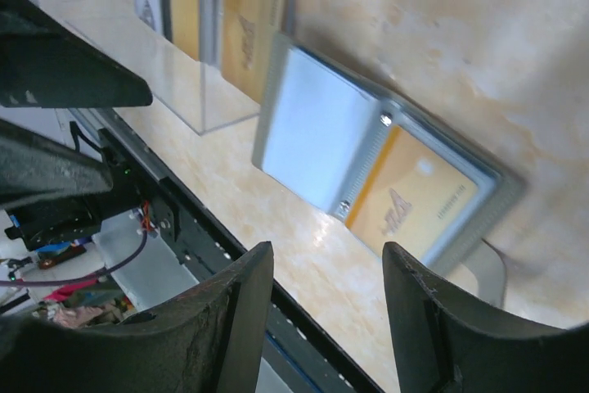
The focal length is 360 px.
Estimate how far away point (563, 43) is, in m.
0.14
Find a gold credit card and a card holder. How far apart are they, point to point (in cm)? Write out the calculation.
Gold credit card: at (254, 16), depth: about 22.6 cm
Card holder: at (355, 149), depth: about 20.8 cm
Difference across the image: about 10.9 cm
Depth difference = 22.6 - 20.8 = 1.8 cm
Straight-line distance = sqrt(difference across the image^2 + depth difference^2) = sqrt(10.9^2 + 1.8^2) = 11.0 cm
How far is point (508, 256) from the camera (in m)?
0.18
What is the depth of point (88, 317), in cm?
285.3
